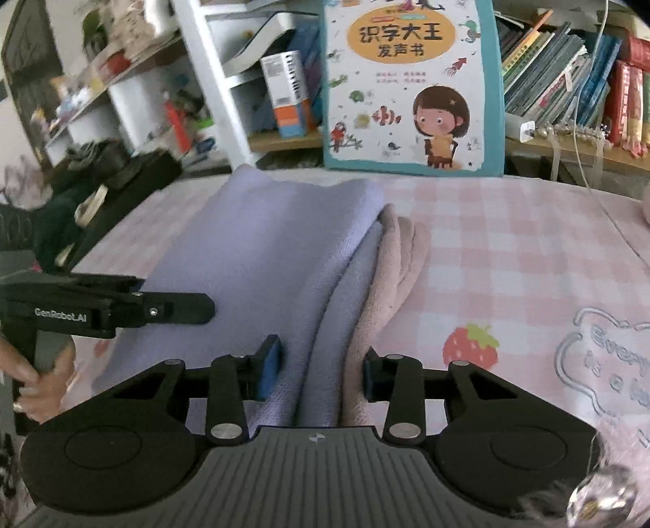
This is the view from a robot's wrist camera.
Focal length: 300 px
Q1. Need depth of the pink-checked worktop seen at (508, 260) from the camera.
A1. approximately 21.8cm

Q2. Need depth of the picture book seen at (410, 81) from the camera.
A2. approximately 31.2cm

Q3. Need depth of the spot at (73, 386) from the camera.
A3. approximately 22.0cm

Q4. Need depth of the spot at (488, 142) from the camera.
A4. approximately 29.5cm

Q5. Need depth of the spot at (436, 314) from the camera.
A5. approximately 20.1cm

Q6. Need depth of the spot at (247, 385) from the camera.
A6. approximately 8.4cm

